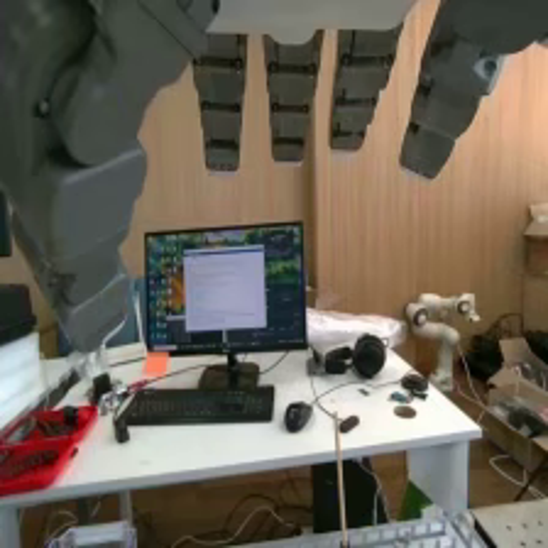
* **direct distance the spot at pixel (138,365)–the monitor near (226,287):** 0.48 m
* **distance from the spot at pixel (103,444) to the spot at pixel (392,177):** 2.52 m
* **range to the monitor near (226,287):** 1.13 m
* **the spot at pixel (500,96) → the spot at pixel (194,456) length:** 3.29 m
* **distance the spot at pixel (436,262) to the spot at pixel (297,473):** 1.83 m
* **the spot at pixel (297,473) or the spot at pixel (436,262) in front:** The spot at pixel (297,473)
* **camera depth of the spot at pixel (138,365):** 1.31 m
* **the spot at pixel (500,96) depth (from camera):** 2.85 m
